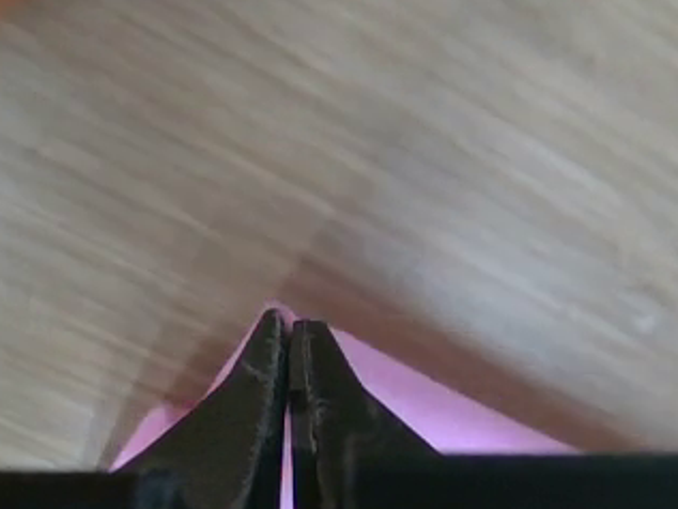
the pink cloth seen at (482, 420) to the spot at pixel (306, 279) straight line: 6 centimeters
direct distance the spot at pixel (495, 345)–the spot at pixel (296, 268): 5 centimeters
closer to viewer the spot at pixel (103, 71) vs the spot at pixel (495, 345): the spot at pixel (103, 71)
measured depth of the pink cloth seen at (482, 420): 21 centimeters
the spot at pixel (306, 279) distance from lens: 20 centimeters
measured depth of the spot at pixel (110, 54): 18 centimeters
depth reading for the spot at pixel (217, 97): 18 centimeters
